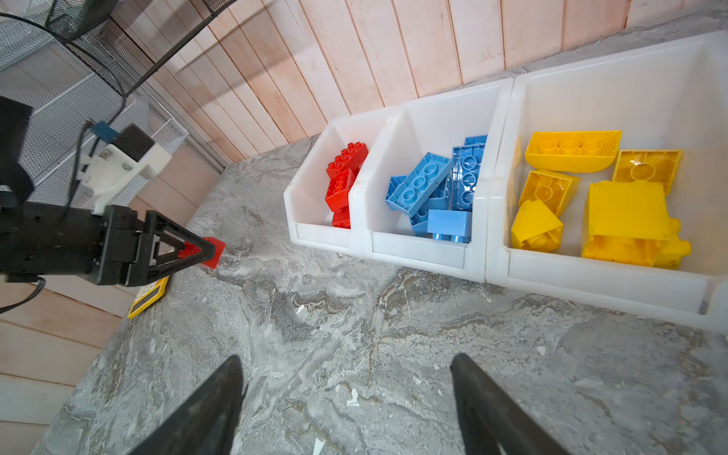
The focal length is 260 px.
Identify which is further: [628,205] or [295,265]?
[295,265]

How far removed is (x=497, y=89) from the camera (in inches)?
9.82

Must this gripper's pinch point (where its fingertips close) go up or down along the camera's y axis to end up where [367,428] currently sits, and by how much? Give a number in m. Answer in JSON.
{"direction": "down", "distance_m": 0.109}

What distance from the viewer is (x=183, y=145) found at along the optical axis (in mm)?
746

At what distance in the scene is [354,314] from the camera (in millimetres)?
275

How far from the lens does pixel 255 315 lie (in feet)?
1.142

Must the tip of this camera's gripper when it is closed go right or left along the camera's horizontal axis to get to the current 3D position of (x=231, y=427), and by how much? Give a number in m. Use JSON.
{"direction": "left", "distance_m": 0.037}

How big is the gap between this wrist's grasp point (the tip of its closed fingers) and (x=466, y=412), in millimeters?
43

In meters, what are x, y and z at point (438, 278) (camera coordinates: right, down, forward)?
(0.091, 0.051, 0.252)

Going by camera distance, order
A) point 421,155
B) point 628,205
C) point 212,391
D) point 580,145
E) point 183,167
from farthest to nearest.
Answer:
point 183,167, point 421,155, point 580,145, point 628,205, point 212,391

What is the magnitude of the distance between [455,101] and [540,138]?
92 millimetres

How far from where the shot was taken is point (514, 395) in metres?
0.178

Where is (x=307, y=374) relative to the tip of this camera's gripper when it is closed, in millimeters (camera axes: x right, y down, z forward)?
(-39, 96, 168)

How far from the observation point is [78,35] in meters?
0.446

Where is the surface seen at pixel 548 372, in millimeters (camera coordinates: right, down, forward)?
(141, 97, 176)

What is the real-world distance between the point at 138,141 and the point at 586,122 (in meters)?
0.435

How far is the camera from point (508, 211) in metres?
0.193

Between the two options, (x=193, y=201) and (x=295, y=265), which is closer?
(x=295, y=265)

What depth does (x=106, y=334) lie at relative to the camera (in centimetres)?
58.3

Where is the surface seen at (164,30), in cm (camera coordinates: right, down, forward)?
(-38.5, -38.4, 53.9)

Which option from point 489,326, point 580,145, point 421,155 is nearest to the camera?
point 489,326

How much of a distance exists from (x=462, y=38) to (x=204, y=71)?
0.552m

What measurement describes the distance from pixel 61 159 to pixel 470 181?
0.760 m

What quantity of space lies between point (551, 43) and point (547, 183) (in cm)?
29.6

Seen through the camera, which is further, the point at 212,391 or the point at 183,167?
the point at 183,167

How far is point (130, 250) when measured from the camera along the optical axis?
227mm

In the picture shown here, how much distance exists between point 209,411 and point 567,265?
0.210m
